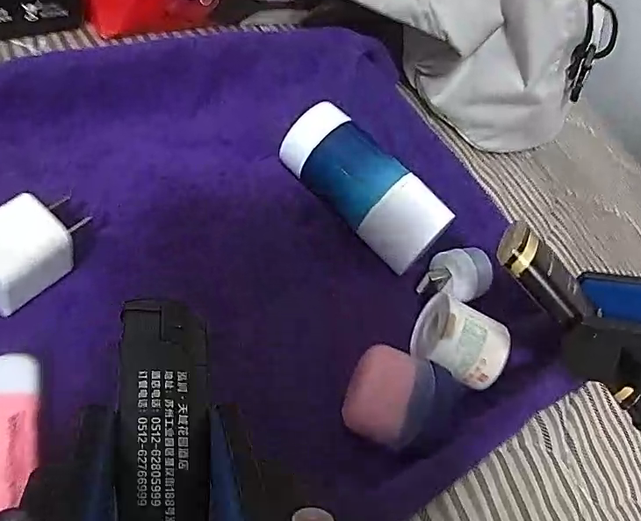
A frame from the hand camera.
excess range of the spot at pixel 511,407 relative to the spot at pixel 80,397 (inches)	1
the spot at pixel 557,71 distance from lens (inches)	11
depth of the spot at pixel 594,127 (inches)	18
camera range to the spot at pixel 411,300 (inches)	9
estimated 3D distance, the spot at pixel 80,397 to the spot at pixel 557,71 (inches)	12
